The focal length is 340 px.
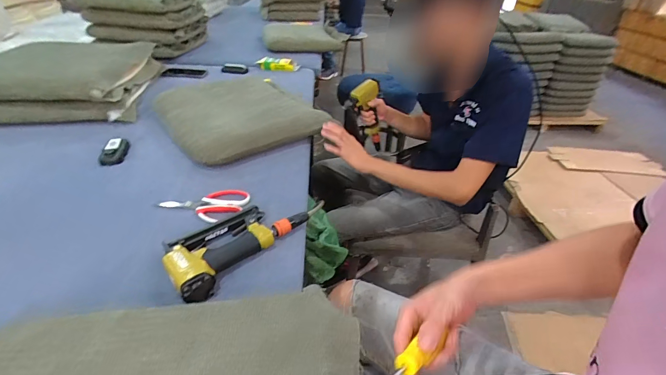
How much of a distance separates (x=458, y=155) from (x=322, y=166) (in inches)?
19.39

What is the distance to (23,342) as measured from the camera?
1.250ft

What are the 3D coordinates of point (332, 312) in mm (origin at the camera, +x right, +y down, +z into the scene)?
(0, 165, 447)

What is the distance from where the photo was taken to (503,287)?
1.499 ft

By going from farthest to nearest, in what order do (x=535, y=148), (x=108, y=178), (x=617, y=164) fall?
(x=535, y=148) > (x=617, y=164) > (x=108, y=178)

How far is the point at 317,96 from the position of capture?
2.726m

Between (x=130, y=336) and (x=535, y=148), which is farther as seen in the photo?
(x=535, y=148)

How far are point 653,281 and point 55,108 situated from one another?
125.3 cm

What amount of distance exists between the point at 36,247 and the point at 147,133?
407mm

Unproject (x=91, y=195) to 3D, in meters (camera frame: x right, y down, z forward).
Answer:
(-0.499, 0.017, 0.702)

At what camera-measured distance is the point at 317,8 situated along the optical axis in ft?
7.749

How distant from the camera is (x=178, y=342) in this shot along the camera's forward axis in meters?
0.401

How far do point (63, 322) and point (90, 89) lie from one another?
2.425 ft

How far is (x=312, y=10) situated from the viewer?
2.365 meters

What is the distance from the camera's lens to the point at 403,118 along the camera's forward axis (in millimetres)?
1126

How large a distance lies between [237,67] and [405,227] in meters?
0.956

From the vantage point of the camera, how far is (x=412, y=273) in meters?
1.537

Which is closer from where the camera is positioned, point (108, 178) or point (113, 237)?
point (113, 237)

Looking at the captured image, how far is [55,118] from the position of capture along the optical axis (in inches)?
37.37

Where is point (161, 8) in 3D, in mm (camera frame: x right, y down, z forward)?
(-681, -712, 1349)

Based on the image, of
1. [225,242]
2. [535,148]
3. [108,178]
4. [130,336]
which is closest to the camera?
[130,336]

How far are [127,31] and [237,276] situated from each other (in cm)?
139.2

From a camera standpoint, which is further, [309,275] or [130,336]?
[309,275]
